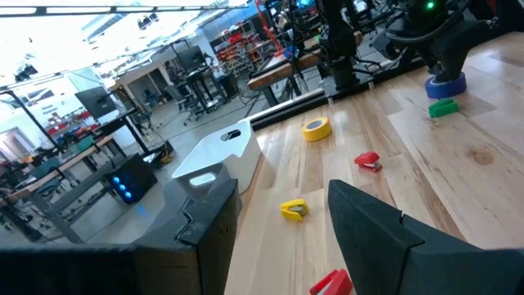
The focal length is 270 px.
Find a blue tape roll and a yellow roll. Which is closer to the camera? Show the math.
Blue tape roll: at (439, 90), depth: about 47.3 cm
Yellow roll: at (315, 129), depth: about 56.2 cm
Compare the depths: 47.3 < 56.2
Closer to the camera: blue tape roll
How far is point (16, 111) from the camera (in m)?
3.276
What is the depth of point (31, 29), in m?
3.635
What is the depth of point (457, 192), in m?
0.293
